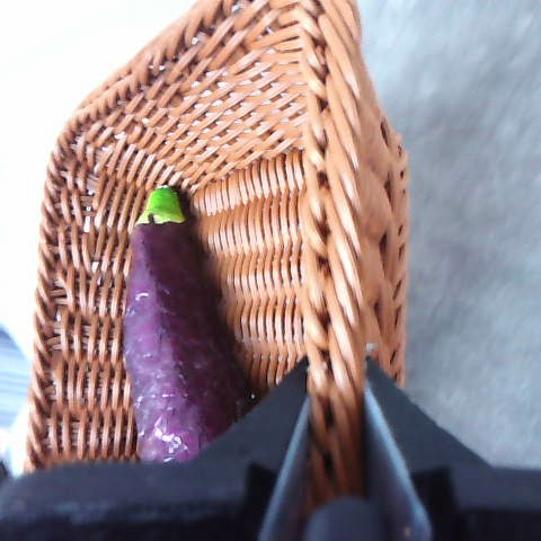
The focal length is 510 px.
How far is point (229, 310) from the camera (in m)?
0.23
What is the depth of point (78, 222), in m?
0.27
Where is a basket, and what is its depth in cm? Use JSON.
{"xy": [255, 125], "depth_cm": 23.0}
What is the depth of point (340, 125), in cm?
12.2
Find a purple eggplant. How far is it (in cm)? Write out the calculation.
Location: (176, 339)
Endpoints: (123, 329), (223, 316)
Span in the image = √((223 − 123)² + (329 − 316)²) = 101 px
Actual span ≈ 4.3 cm
Depth = focal length × actual span ÷ span in the image = 510 × 4.3 ÷ 101 = 21.7 cm
